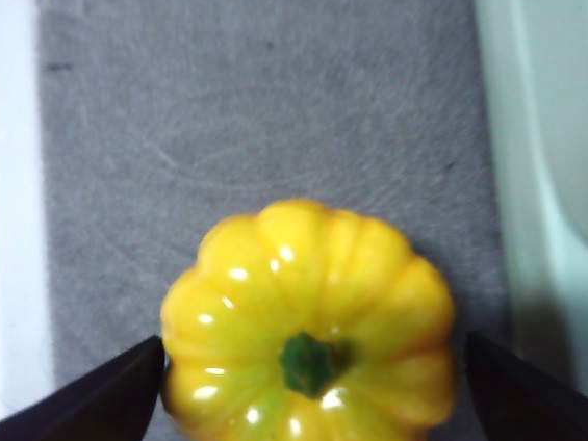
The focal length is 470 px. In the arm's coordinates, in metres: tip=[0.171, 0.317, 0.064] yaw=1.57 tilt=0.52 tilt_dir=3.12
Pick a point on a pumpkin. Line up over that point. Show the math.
Pumpkin: pixel (309, 348)
Going straight down, the gripper lands at: (319, 350)
Gap right in the image ≈ -0.003 m
Gap up in the image ≈ 0.003 m
Image right, in the arm's axes = (cos(yaw), sin(yaw)) = (cos(1.57), sin(1.57)) = (0.001, 1.000)
Image up, in the arm's axes = (-sin(yaw), cos(yaw)) = (-1.000, 0.001)
Move = gap right · image right + gap up · image up = -0.003 · (0.001, 1.000) + 0.003 · (-1.000, 0.001) = (-0.003, -0.003) m
Goal = tip + move = (0.171, 0.317) + (-0.003, -0.003) = (0.168, 0.314) m
Length of the move = √((-0.003)² + (-0.003)²) = 0.004 m
Lined up before moving (within 0.02 m)? 0.004 < 0.02, so yes
